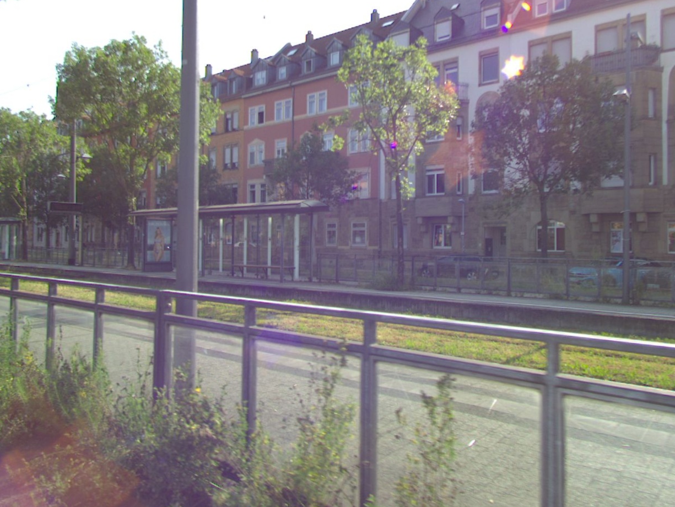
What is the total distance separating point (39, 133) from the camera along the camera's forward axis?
29.8m

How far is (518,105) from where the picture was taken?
23046 mm

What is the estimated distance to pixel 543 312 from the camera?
36.1ft

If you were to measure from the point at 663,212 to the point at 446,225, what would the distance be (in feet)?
41.3

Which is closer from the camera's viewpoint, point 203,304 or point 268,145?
point 203,304

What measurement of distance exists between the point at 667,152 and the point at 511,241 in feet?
30.9

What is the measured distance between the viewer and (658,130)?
2971 cm

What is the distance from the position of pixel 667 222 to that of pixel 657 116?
547cm

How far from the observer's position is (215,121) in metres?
26.3

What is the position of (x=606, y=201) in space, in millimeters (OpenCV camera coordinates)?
(14535, -2785, 30654)

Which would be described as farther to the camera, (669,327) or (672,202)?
(672,202)

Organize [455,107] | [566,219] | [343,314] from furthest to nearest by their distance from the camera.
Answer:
[566,219]
[455,107]
[343,314]

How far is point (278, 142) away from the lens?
4741 centimetres

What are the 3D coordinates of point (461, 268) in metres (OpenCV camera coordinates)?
(3.37, 0.39, 15.38)

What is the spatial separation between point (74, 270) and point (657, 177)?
98.6 feet

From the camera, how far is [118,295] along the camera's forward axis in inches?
635

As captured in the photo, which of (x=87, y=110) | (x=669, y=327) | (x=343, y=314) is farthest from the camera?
(x=87, y=110)

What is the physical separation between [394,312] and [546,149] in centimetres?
1841

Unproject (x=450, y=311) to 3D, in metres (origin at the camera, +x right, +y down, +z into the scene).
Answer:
(2.44, 1.22, 12.21)

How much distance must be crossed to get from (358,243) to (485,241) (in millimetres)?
10033

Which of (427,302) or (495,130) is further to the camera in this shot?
(495,130)

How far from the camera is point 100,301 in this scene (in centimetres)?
1456

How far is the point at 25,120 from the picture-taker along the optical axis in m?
30.9
